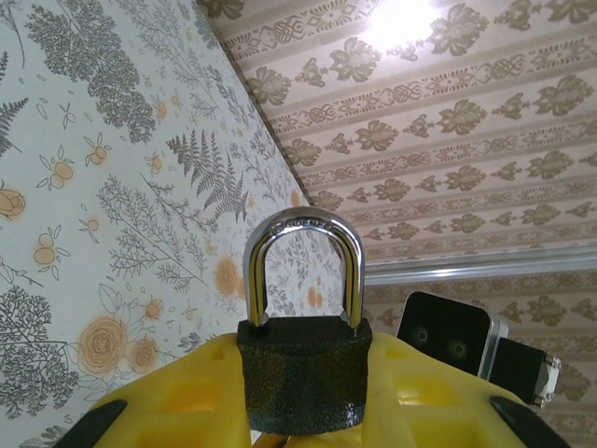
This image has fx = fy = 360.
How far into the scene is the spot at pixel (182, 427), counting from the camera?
5.9 cm
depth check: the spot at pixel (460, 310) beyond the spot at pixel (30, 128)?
No
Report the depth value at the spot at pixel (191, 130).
39.8 cm
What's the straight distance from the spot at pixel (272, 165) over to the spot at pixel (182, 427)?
54.6 cm
